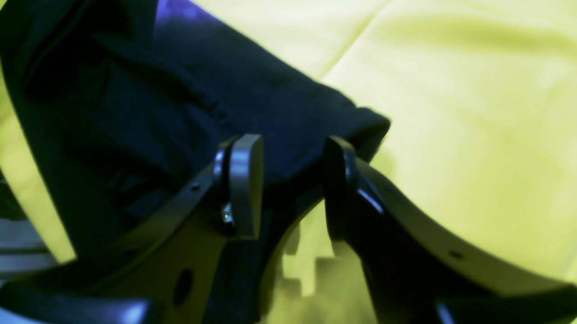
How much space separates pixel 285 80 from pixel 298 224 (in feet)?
0.42

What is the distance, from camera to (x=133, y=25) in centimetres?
25.3

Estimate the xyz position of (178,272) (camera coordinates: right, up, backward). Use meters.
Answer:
(-0.029, -0.029, -0.065)

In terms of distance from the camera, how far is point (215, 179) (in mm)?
88

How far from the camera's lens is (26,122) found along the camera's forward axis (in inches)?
9.21

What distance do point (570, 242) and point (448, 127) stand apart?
123 mm

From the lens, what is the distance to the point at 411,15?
234mm

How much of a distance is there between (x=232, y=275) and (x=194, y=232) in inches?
5.22

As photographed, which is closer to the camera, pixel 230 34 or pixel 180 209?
pixel 180 209

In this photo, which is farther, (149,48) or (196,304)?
(149,48)

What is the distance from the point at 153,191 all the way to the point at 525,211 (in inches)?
11.38

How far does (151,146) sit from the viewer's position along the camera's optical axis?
0.649 ft

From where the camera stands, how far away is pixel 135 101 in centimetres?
21.1

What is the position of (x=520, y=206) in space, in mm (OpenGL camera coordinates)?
(180, -35, -191)

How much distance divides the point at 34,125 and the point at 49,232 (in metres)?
0.10

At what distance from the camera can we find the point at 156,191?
19.1 cm

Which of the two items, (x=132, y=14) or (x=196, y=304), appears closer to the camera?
(x=196, y=304)

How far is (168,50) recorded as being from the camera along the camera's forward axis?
0.788 feet

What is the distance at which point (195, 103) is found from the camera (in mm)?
204

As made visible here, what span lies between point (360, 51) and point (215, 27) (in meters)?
0.14

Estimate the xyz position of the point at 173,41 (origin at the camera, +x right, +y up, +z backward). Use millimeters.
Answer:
(-115, 120, -245)
